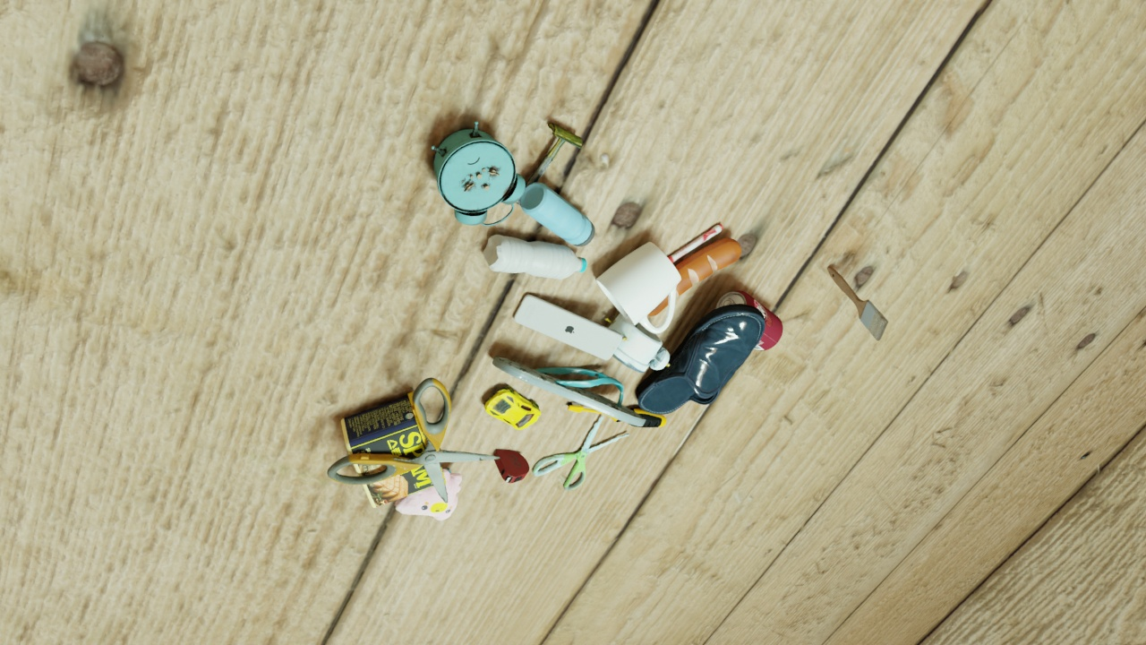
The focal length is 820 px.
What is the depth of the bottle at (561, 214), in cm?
99.3
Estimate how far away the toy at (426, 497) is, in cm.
121.5
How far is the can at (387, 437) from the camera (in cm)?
111.2
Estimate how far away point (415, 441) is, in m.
1.052
